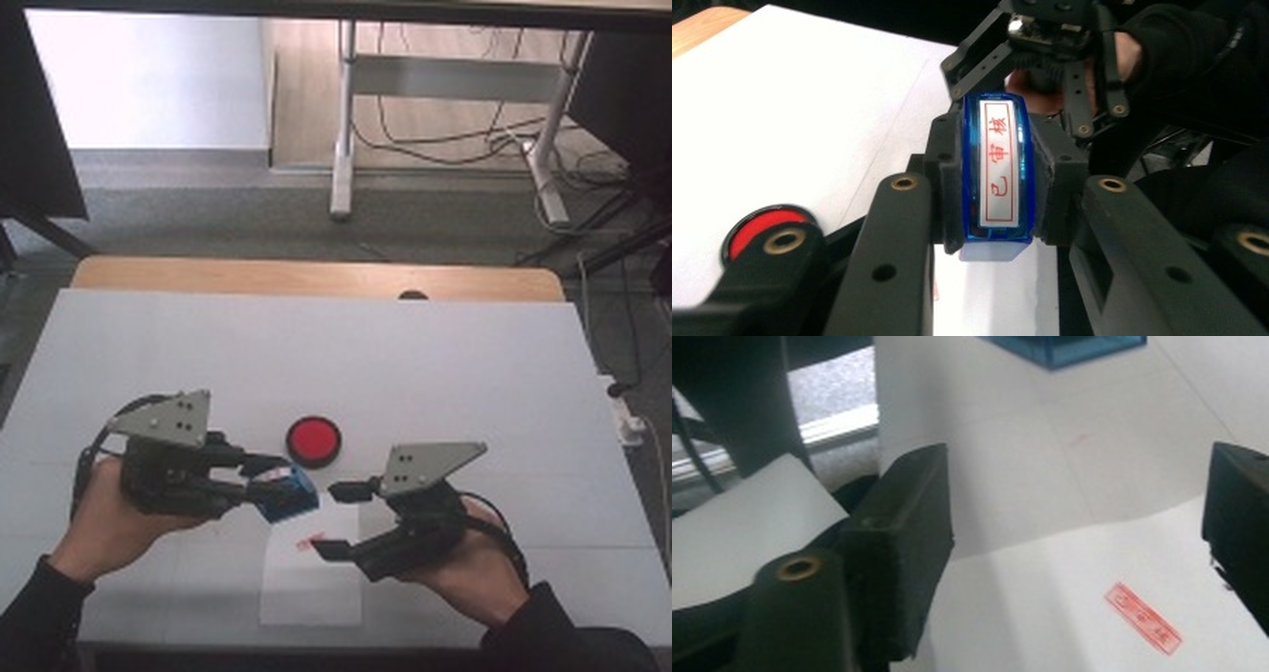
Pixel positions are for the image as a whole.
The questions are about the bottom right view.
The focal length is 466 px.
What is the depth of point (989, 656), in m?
0.197
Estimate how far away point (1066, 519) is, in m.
0.237
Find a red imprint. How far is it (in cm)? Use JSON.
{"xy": [1142, 619], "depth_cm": 19.9}
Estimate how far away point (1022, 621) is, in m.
0.205
